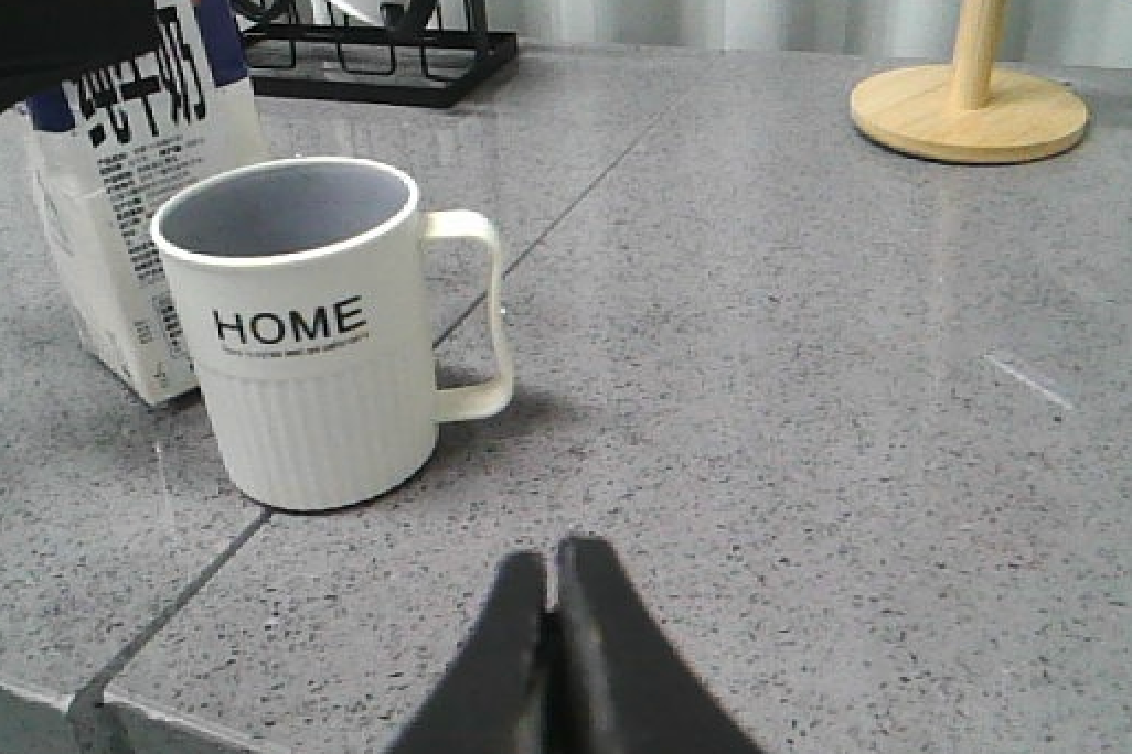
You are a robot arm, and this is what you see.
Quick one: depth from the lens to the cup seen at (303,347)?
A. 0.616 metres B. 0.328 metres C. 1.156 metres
B. 0.328 metres
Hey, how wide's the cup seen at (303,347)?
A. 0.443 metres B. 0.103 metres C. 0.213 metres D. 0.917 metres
B. 0.103 metres
